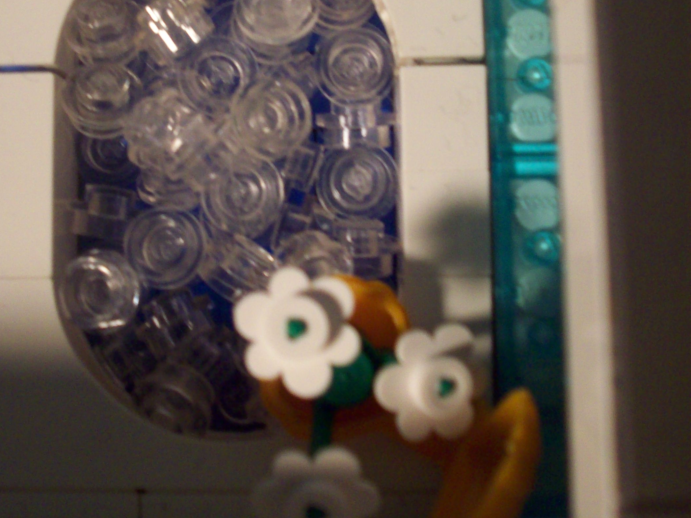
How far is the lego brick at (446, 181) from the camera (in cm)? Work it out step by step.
Endpoints: (446, 65), (446, 320)
Actual span ≈ 2.5 cm
Apparent span = 320 - 65 = 255 px
Focal length ≈ 1160 px
Depth = focal length · actual span / apparent span = 1160 · 2.5 / 255 = 11.4 cm
